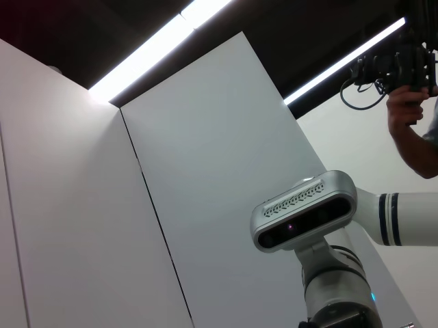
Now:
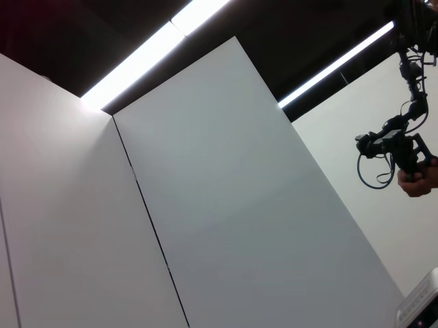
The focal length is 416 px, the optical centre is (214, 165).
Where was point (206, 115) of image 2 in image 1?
[212, 109]
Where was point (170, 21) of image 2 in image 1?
[180, 14]
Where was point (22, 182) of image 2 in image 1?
[30, 172]
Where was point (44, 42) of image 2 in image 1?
[54, 32]
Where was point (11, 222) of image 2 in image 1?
[19, 211]
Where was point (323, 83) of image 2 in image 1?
[332, 78]
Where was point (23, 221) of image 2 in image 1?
[31, 210]
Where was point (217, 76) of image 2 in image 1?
[224, 71]
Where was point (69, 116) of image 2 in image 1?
[77, 108]
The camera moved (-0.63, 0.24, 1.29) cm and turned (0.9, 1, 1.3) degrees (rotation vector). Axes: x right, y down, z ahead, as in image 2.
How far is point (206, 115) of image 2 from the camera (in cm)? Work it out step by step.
In image 1: (212, 109)
Lens distortion: small
Corrected for the turn = (212, 109) rotated by (-0.9, -1, -1.3) degrees = (204, 116)
Disparity in x = 204 − 206 = -2 px, too small to triangulate
Depth by eye ≈ 119.6 cm
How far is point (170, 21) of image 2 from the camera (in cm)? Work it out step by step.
In image 1: (180, 14)
Lens distortion: small
Corrected for the turn = (180, 14) rotated by (-0.9, -1, -1.3) degrees = (170, 22)
Disparity in y = 22 − 21 = 1 px, too small to triangulate
Depth by eye ≈ 339.1 cm
